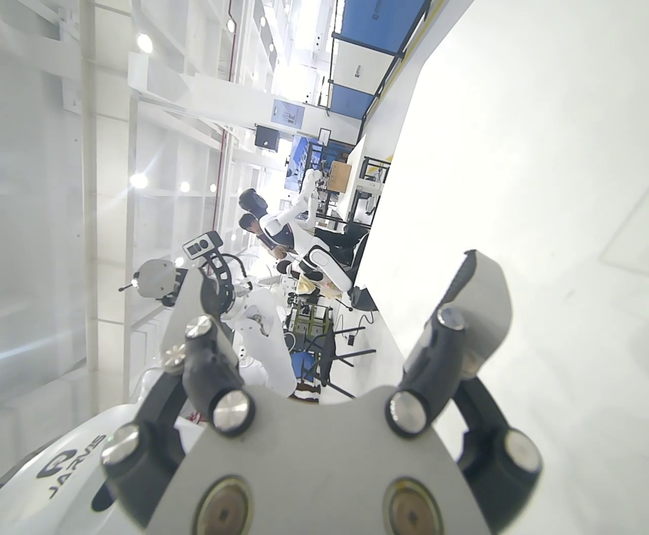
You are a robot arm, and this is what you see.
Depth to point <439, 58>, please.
487 mm
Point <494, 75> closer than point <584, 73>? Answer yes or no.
no
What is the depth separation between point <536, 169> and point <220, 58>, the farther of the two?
4057 mm
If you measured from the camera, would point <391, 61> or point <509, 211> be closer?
point <509, 211>
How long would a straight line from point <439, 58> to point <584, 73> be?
413 mm
